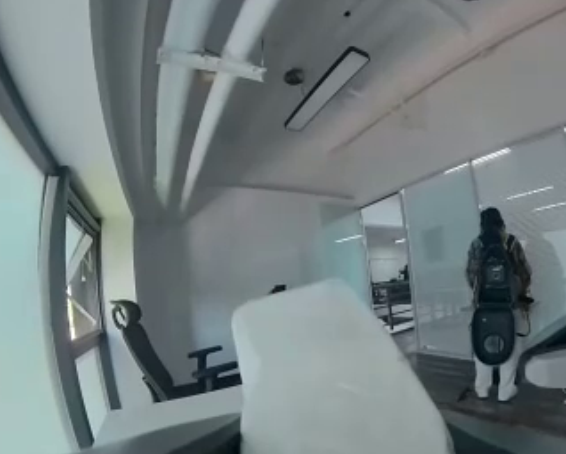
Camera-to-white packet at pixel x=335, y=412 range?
6 centimeters.
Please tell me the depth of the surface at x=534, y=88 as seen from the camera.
197 centimeters.
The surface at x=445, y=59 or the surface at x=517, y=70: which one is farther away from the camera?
The surface at x=445, y=59.
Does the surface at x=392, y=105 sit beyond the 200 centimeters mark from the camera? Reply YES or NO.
YES.
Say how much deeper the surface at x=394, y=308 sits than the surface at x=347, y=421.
397 centimeters.
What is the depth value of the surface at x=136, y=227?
234 centimeters.
